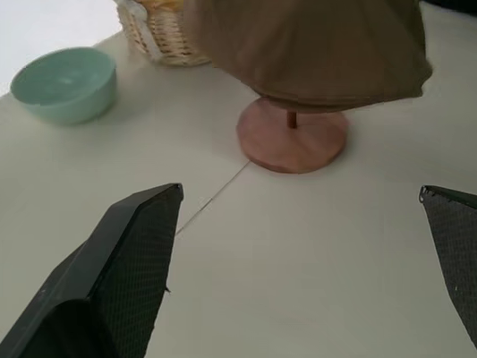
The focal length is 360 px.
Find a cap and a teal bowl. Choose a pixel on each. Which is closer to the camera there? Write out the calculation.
Cap: pixel (305, 29), depth ≈ 24.4 cm
Teal bowl: pixel (66, 83), depth ≈ 50.7 cm
Comparison: 24.4 < 50.7
Closer: cap
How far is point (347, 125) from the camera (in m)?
0.447
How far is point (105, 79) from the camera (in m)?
0.507
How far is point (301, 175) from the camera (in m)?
0.406
